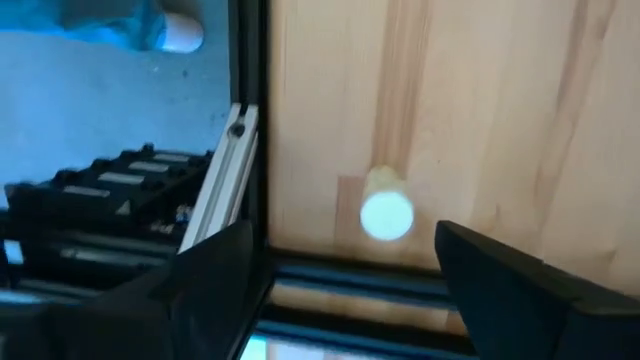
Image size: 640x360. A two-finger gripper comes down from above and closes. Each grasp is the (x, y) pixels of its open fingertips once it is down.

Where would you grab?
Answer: [[344, 194], [428, 194]]

